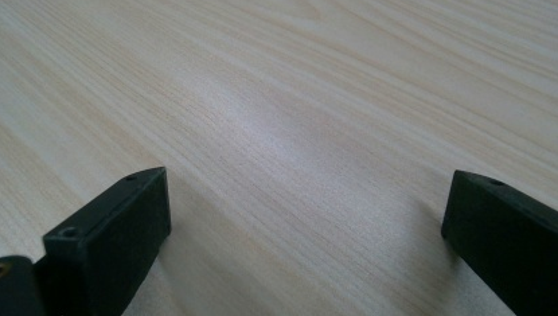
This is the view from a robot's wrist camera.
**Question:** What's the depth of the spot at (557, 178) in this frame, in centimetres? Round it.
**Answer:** 11 cm

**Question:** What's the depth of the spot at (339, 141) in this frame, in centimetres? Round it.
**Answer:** 11 cm

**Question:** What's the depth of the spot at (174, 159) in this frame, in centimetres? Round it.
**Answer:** 11 cm

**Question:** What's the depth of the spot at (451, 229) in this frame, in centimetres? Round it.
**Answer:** 9 cm

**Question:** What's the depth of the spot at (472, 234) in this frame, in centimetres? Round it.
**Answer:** 7 cm

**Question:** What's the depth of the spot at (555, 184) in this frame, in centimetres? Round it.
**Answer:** 11 cm

